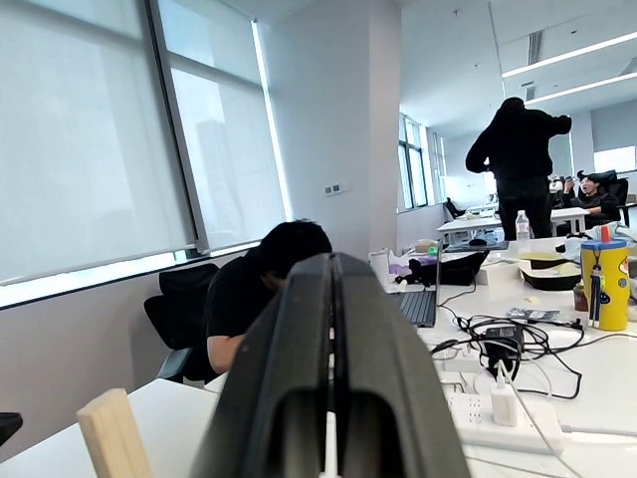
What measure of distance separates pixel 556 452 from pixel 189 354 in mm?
1056

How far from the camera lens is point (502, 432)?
424 millimetres

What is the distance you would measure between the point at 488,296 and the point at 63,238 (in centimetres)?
196.7

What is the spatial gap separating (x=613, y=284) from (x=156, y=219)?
85.73 inches

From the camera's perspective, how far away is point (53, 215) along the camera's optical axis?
4.944ft

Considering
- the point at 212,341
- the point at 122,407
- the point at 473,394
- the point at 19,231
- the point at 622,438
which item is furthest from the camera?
the point at 19,231

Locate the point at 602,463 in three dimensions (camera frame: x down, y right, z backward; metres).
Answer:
(0.264, 0.348, -0.368)

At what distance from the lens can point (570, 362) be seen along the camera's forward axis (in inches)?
23.40

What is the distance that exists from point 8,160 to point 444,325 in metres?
1.983

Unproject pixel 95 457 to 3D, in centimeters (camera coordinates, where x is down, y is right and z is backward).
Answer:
(18.2, -20.4, -26.6)

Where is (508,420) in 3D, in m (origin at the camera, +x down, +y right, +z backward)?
(0.239, 0.261, -0.431)

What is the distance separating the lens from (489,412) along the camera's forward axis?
0.465 m

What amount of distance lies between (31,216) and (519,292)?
212.2cm

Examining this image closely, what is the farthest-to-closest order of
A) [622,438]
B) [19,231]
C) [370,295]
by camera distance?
[19,231] → [622,438] → [370,295]

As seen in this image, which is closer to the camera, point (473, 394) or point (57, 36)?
point (473, 394)

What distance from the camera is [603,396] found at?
1.589 ft

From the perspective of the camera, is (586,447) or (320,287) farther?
(586,447)

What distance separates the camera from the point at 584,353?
61.6 centimetres

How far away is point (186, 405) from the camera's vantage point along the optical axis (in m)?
0.670

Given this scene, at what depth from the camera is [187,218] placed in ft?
7.027

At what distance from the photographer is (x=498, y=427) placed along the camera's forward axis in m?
0.432

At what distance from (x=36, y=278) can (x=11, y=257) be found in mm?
135

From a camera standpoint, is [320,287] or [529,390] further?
[529,390]
